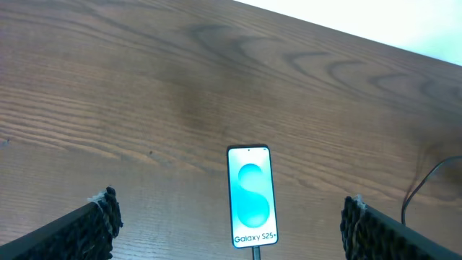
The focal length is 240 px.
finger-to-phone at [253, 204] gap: 300 mm
